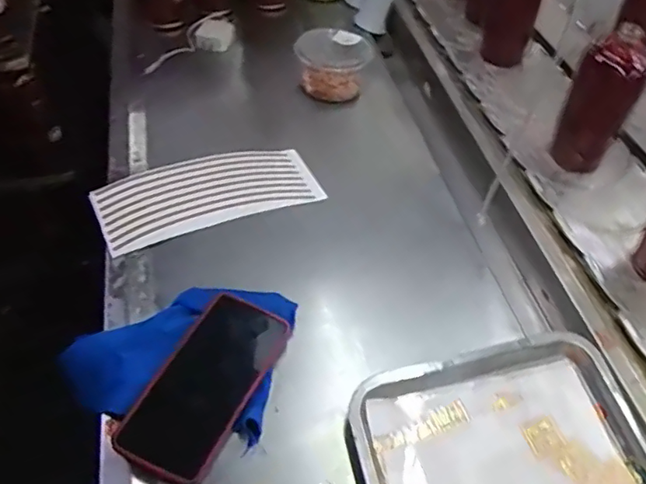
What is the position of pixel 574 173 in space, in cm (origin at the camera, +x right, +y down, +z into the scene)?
(34.2, -9.3, 71.8)

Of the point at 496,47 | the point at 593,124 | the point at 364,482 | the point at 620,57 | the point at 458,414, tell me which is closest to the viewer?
the point at 364,482

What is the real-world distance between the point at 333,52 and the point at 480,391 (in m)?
0.578

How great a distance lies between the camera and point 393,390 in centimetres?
51.5

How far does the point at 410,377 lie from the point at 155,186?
0.371 meters

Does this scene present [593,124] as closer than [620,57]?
No

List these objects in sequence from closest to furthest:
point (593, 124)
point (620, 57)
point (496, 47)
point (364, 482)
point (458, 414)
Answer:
point (364, 482)
point (458, 414)
point (620, 57)
point (593, 124)
point (496, 47)

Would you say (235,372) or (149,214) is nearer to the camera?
(235,372)

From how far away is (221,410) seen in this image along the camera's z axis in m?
0.494

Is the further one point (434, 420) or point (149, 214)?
point (149, 214)

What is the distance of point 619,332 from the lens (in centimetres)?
54.5

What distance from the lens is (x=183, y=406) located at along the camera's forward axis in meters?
0.492

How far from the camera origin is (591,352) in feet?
1.716

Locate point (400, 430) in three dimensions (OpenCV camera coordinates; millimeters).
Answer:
(71, 172, 501)

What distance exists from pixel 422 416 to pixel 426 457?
0.132 ft

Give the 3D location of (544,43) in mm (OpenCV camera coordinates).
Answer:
(400, -361, 963)

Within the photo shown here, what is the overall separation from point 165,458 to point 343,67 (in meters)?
0.587

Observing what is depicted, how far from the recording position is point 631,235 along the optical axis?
2.083 ft

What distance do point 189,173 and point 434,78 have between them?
1.445 feet

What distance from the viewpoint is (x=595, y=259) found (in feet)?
2.028

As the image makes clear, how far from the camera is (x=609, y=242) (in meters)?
0.632

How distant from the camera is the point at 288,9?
1037 mm
